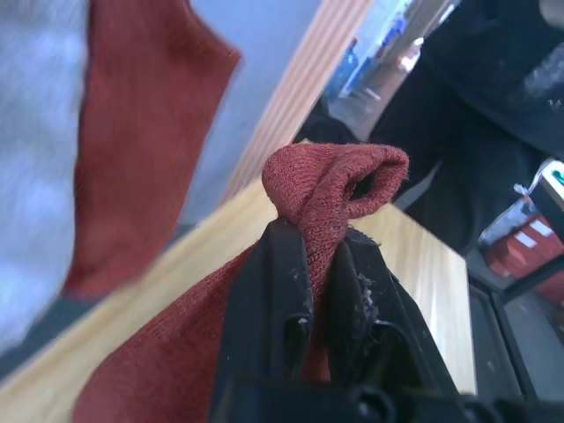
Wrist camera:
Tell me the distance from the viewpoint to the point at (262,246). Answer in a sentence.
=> The distance from the camera to the point at (262,246) is 7.6 cm.
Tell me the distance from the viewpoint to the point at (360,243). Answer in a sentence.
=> The distance from the camera to the point at (360,243) is 7.9 cm.
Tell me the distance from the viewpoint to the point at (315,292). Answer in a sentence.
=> The distance from the camera to the point at (315,292) is 7.8 cm.
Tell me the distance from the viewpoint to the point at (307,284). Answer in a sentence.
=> The distance from the camera to the point at (307,284) is 6.7 cm.
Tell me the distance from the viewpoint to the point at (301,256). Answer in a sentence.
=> The distance from the camera to the point at (301,256) is 7.2 cm.
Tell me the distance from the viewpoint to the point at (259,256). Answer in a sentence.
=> The distance from the camera to the point at (259,256) is 7.4 cm.
